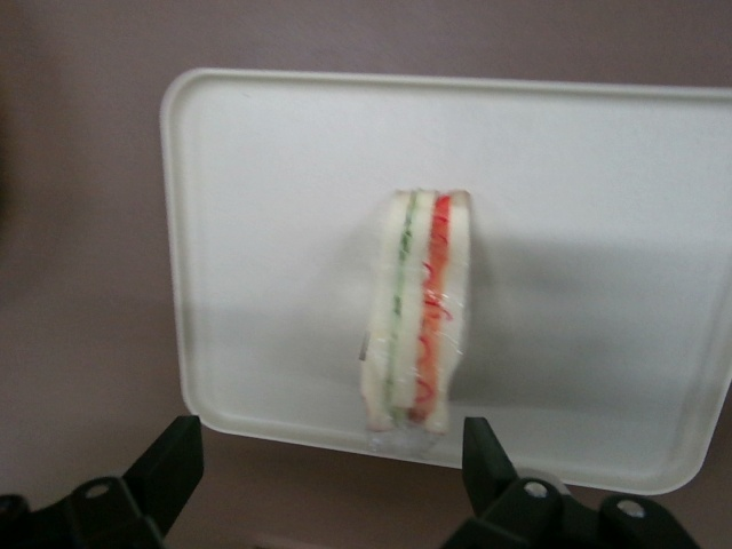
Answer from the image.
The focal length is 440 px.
The estimated depth of the surface at (690,102) from the camera is 24.8 cm.
The real-world distance between the surface at (350,78) and the tray seen at (275,206) is approximately 9.6 cm.
The distance from the surface at (82,496) to the surface at (690,102) is 32.3 cm.
From the viewpoint of this photo, the surface at (350,78) is 26.8 cm away.
Of the surface at (446,450) and the surface at (201,23), the one with the larger depth is the surface at (446,450).
Straight-line distance, the surface at (375,344) to the surface at (661,157): 20.0 cm.
